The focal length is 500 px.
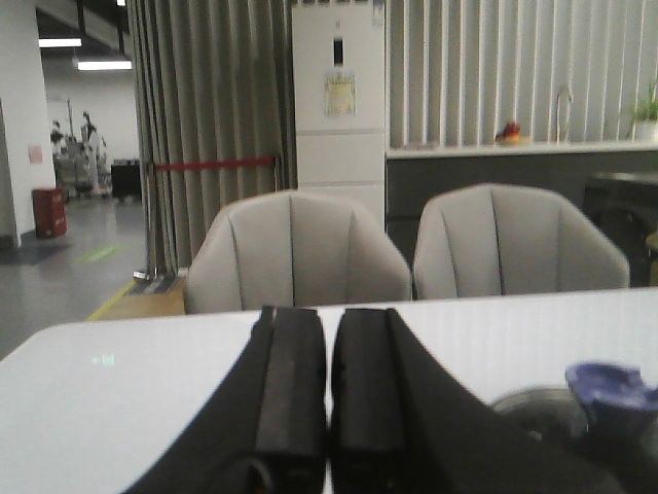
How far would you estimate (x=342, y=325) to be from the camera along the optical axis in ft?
0.350

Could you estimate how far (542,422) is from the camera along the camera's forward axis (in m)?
0.395

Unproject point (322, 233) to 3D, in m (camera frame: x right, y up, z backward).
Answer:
(-0.018, -0.021, -1.171)

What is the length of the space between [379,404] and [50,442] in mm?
544

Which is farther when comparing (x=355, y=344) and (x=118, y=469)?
(x=118, y=469)

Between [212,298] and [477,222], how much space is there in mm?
648

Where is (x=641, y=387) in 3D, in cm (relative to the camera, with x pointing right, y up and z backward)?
(19.2, -10.1, -31.4)

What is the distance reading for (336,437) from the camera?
8.2 cm

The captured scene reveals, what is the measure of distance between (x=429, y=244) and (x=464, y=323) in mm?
373

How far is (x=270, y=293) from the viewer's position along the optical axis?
1142 millimetres

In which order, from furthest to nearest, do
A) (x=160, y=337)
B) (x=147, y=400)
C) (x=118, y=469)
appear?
(x=160, y=337) → (x=147, y=400) → (x=118, y=469)

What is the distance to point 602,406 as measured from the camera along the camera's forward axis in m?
0.301

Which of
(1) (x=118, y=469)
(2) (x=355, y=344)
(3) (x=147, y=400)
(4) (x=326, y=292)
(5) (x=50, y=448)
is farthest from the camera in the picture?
(4) (x=326, y=292)

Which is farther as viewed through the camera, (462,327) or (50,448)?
(462,327)

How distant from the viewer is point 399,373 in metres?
0.090

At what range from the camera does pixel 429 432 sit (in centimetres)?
7.2

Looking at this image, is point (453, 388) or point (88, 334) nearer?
point (453, 388)

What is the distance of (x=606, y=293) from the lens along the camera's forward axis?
0.920m

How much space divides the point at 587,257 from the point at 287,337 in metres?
1.201

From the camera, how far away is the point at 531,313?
830 millimetres

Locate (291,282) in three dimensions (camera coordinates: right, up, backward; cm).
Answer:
(-8.9, -13.5, -116.8)

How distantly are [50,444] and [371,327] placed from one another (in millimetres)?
528

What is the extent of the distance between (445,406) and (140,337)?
74.8 centimetres
